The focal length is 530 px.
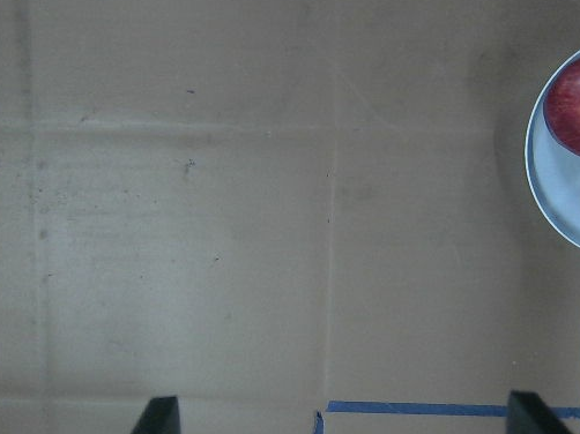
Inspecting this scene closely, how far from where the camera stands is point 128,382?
1.563 ft

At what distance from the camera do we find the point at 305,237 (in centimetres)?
45.5

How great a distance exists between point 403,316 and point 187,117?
0.821ft

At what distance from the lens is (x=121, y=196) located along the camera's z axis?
456 millimetres

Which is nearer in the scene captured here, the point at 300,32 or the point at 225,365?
the point at 300,32

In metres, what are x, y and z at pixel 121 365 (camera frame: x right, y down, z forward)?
(-0.147, 0.130, 0.475)

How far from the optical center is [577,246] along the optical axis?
1.468 ft

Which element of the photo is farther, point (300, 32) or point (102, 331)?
point (102, 331)

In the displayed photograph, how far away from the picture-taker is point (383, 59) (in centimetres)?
43.4

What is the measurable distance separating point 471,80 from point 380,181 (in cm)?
11.1

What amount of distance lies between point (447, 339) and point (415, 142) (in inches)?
6.82

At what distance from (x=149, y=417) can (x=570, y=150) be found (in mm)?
382

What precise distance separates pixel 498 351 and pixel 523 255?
0.087 metres

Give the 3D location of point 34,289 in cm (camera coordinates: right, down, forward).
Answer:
(-22.1, 6.2, 46.8)

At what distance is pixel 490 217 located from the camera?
447 millimetres

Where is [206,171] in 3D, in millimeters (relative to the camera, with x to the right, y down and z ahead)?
(-70, -38, 451)

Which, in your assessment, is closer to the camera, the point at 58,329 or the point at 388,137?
the point at 388,137

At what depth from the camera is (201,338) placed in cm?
46.9

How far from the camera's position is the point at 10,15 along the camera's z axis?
440 mm

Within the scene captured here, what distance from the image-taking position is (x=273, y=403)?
0.474m

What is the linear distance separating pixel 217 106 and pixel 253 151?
4.7 cm
